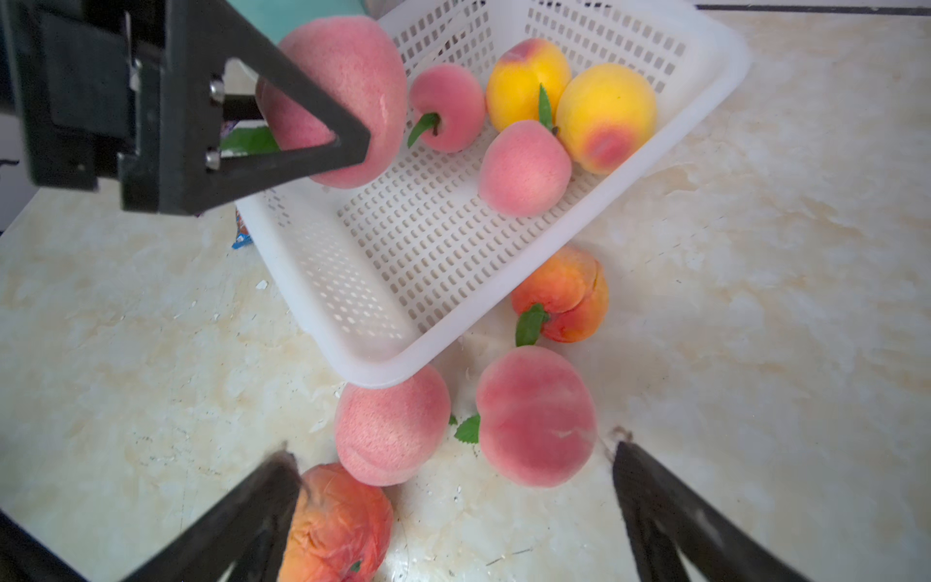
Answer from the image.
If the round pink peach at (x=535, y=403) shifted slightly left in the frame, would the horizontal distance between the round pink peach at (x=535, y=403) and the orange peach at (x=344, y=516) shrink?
Yes
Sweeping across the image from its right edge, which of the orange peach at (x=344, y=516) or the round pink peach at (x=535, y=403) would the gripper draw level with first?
The round pink peach
